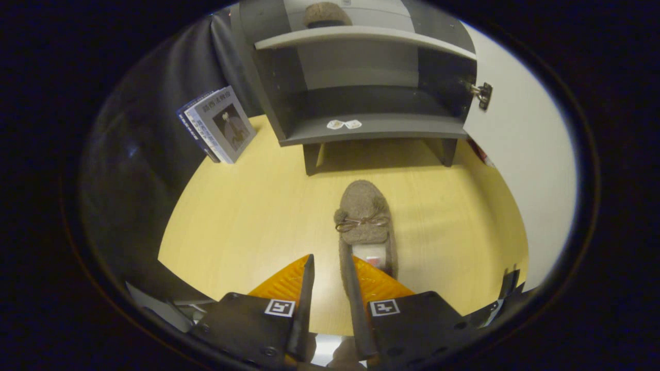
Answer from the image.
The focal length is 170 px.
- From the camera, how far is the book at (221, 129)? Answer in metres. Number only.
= 0.358
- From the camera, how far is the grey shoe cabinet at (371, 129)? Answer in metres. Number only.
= 0.245
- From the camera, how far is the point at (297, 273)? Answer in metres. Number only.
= 0.109
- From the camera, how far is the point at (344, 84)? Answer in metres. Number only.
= 0.418
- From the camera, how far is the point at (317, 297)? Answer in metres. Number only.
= 0.219
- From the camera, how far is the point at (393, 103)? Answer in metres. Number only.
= 0.304
